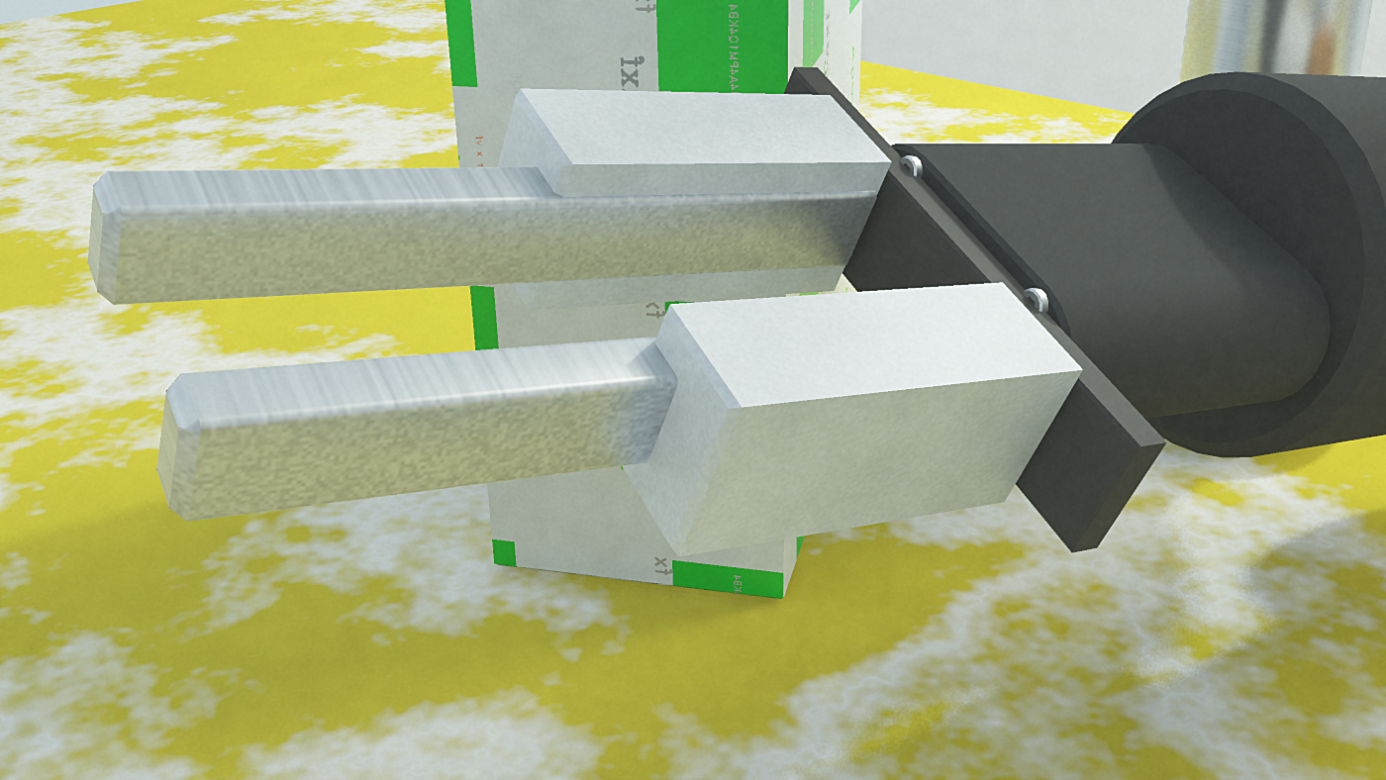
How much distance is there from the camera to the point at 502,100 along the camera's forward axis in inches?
11.74

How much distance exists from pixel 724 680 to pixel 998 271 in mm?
119

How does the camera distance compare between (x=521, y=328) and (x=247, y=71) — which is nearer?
(x=521, y=328)

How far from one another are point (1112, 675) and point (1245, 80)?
120mm

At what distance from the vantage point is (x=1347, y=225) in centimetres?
24.5

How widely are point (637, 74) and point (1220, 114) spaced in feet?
0.348

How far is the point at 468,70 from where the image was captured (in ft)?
0.975

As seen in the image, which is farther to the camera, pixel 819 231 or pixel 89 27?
pixel 89 27

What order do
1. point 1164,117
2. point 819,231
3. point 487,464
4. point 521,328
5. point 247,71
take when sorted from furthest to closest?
point 247,71 → point 521,328 → point 1164,117 → point 819,231 → point 487,464

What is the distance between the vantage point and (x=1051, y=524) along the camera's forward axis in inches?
8.45

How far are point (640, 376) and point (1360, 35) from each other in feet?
0.874

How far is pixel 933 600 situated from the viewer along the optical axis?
1.089 ft

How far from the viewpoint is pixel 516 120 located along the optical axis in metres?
0.218

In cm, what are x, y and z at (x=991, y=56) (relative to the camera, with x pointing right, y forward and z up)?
(61.0, 310.8, 68.1)

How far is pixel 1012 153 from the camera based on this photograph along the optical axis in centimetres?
25.1

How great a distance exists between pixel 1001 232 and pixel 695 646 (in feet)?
0.415

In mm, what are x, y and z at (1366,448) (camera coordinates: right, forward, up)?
(173, 391, -15)

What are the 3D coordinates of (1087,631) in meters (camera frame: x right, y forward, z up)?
(0.083, 0.320, -0.051)

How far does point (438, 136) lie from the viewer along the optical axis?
66.7 cm

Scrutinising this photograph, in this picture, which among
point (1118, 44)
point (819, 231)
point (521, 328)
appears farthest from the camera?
point (1118, 44)

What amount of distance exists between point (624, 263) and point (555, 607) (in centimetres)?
12.9

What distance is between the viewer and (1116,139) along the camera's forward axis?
28.6cm

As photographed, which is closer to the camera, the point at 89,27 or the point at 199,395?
the point at 199,395
